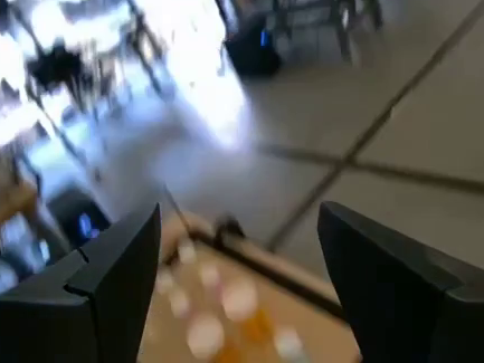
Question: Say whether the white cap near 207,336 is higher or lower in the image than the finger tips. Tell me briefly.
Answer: The white cap near 207,336 is lower in the image.

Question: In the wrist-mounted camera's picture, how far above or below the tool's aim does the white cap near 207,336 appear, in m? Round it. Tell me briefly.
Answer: Looks like 0.28 meters down.

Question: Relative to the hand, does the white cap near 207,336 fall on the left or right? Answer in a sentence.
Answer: It's left for the white cap near 207,336.

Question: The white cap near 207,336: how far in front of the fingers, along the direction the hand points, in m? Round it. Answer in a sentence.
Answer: That'd be 0.22 meters.

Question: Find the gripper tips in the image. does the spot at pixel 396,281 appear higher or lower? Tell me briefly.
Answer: The spot at pixel 396,281 is lower in the image.

